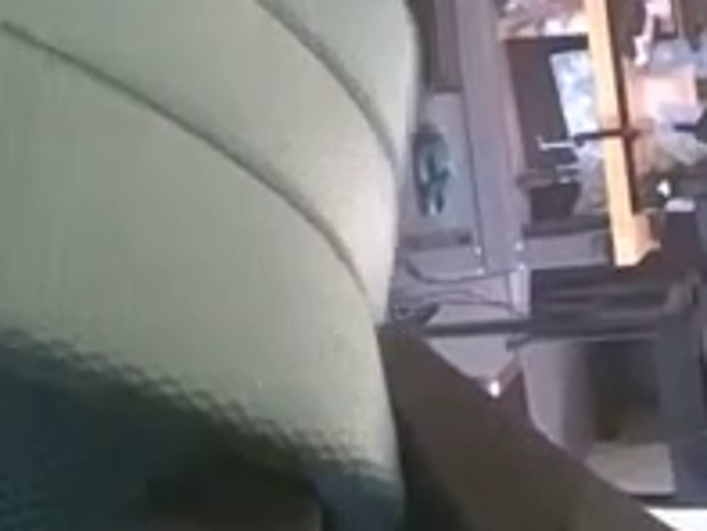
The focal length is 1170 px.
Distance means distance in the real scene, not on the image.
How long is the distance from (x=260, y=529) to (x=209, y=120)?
3.3 centimetres

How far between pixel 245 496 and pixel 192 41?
3.7 centimetres

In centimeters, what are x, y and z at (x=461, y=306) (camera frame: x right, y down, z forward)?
(28.9, 11.3, 336.6)

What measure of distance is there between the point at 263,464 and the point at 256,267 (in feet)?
0.054

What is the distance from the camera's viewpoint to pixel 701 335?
3.226 meters

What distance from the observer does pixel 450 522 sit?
0.072 meters

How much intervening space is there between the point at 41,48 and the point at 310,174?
0.026 metres

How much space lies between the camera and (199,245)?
0.278 feet

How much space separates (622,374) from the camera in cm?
353.6

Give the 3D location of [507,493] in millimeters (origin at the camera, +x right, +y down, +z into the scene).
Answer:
(9, 14, 75)

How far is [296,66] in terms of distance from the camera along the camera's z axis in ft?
0.325

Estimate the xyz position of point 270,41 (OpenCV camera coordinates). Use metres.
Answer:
(-0.007, -0.019, 0.097)

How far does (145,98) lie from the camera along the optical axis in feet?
0.278

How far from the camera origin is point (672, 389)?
325.8 centimetres

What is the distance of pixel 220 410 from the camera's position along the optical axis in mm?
83

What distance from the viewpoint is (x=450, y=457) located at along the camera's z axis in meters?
0.080
